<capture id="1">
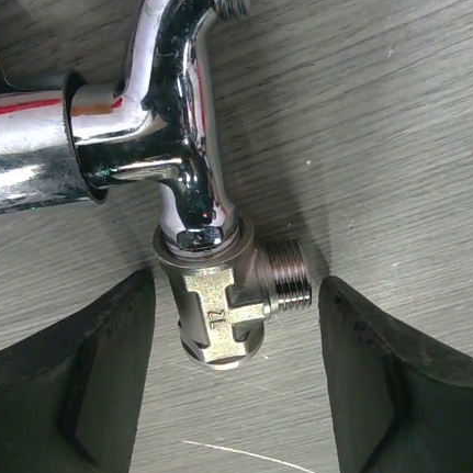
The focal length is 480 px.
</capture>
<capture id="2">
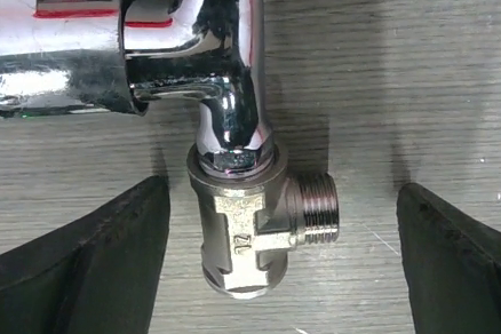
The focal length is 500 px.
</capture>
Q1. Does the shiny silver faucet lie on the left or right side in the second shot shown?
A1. left

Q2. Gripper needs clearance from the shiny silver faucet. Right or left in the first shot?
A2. right

